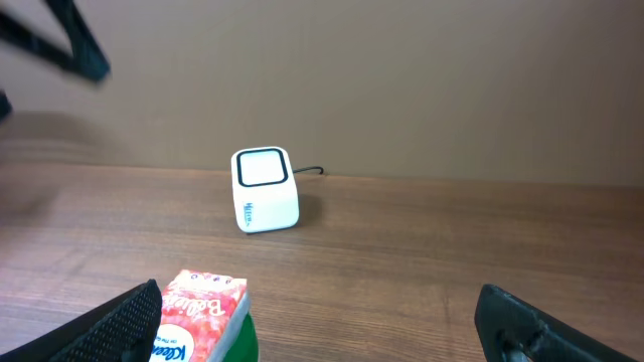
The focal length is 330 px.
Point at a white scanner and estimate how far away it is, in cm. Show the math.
Pixel: (265, 191)
Endpoints: (233, 192), (295, 185)
Apparent span = √((295 − 233)² + (192 − 185)²) = 62 px
True span ≈ 8.9 cm
Distance = focal length × true span / apparent span = 330 × 8.9 / 62 = 47.4 cm
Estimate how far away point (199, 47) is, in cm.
59.1
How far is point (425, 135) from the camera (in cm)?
59.2
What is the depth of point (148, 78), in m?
0.635
